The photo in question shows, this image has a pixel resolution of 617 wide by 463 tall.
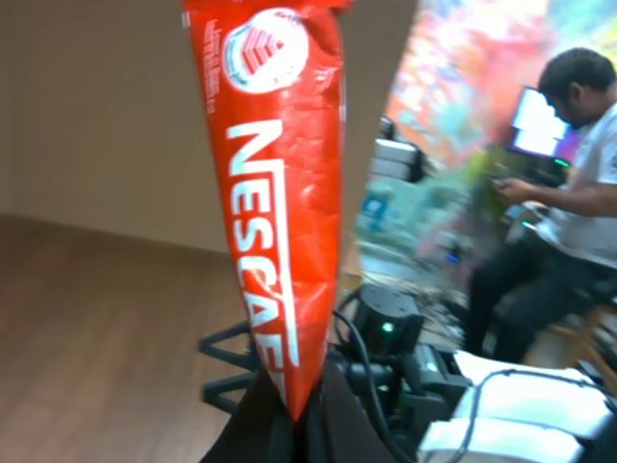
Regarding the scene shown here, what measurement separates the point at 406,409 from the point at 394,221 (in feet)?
6.166

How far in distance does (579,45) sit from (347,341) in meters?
2.144

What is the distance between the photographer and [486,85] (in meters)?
2.035

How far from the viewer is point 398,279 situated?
7.427 feet

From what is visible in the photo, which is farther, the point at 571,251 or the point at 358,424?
the point at 571,251

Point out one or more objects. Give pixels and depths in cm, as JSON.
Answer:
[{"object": "sachet", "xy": [273, 187], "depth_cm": 7.4}]

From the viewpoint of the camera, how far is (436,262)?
7.863 ft

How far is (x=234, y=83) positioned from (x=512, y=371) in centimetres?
53.3

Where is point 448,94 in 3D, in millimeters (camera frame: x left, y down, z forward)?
(-648, -633, 2048)

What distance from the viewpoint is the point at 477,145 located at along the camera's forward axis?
2.137 m

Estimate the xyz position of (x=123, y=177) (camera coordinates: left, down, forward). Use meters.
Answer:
(0.389, -0.113, 0.919)

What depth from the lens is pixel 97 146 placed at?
2.911ft

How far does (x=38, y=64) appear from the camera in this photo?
2.670ft

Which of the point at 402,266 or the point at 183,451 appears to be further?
the point at 402,266

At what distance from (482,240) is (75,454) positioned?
84.80 inches

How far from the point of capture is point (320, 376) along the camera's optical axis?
0.273 feet

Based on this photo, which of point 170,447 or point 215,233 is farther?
point 215,233

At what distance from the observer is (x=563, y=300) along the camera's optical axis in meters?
1.393
